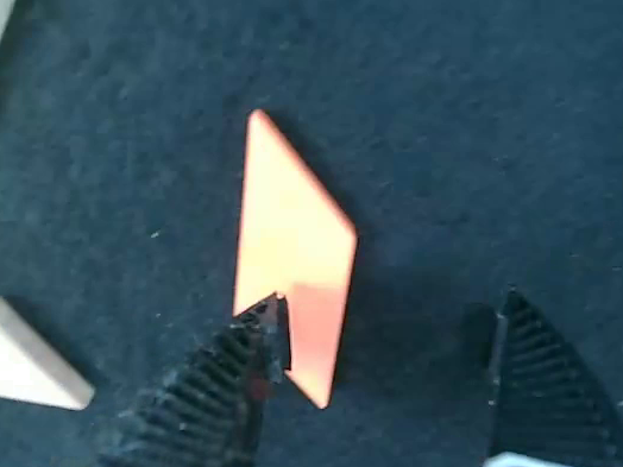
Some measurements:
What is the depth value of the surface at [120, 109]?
11.9 centimeters, roughly.
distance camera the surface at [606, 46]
That's 11.3 centimeters.
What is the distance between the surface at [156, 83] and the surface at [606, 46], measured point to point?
That's roughly 9.6 centimeters.
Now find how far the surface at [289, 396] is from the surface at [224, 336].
They're about 4.8 centimeters apart.
